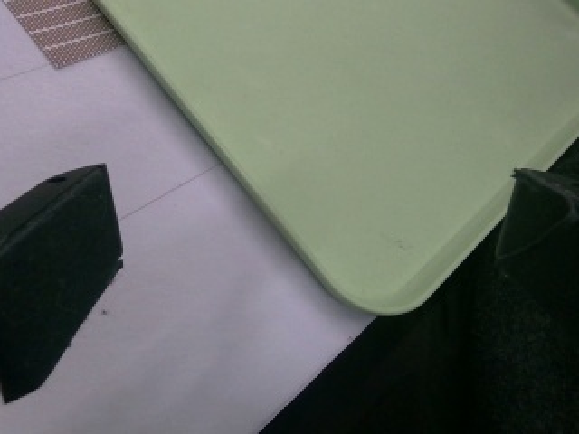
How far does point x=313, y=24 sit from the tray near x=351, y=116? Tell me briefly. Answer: I'd say 7 centimeters.
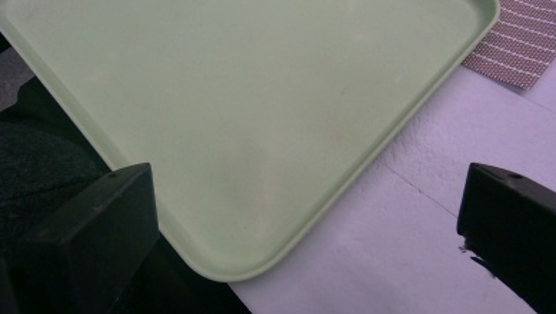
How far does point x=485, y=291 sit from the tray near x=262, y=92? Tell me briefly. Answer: I'd say 17 centimeters.
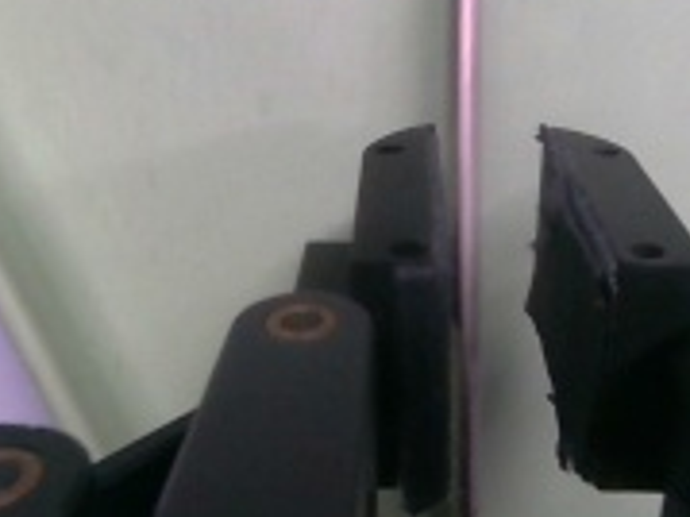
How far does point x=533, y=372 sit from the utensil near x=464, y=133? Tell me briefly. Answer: I'd say 3 centimeters.
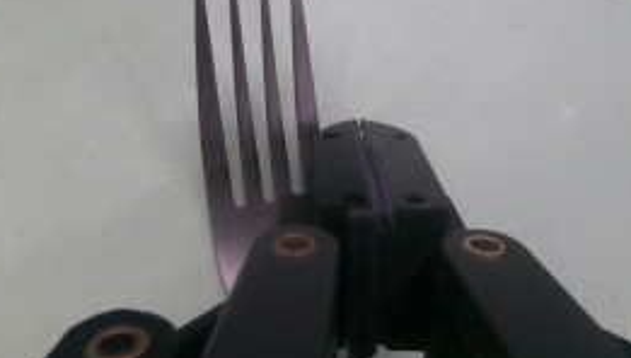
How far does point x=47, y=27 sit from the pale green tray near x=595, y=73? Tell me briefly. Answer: I'd say 12 centimeters.
